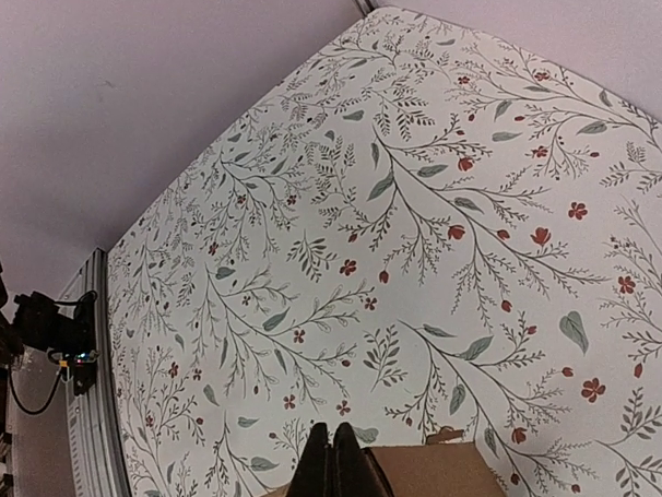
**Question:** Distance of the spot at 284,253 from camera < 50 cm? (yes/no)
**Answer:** Yes

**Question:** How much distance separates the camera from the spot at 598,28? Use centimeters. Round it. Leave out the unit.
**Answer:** 24

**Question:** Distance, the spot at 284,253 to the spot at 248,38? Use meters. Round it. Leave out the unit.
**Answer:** 0.41

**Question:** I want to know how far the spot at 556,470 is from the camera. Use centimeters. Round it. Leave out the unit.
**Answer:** 19

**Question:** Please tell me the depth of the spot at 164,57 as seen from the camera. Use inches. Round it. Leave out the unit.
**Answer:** 20

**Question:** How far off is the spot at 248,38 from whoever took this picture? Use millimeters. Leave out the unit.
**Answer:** 563

